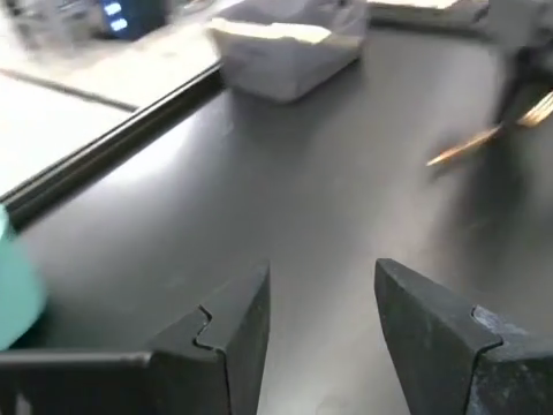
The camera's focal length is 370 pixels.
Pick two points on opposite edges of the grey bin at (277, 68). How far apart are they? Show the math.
Actual span ≈ 19.3 cm
Opposite edges: (218, 51), (360, 51)
Apparent span = 360 − 218 = 142 px
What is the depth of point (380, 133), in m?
0.394
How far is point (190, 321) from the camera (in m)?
0.068
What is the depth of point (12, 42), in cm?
330.1
